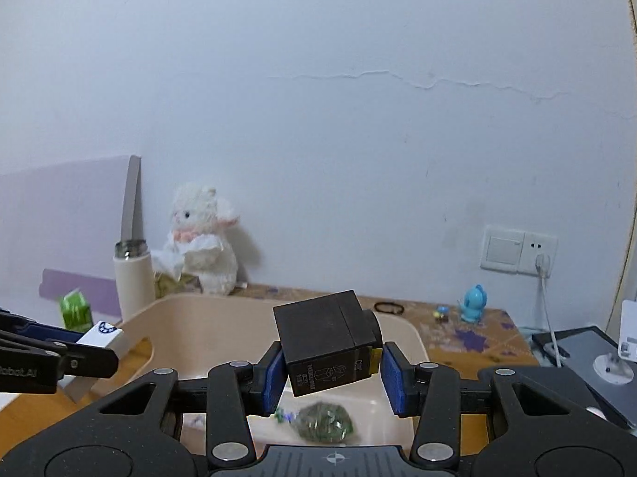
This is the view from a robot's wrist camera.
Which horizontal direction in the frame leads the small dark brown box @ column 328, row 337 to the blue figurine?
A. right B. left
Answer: A
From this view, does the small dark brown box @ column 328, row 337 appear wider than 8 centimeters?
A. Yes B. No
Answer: B
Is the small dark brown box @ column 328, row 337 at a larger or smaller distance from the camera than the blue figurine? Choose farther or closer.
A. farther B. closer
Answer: B
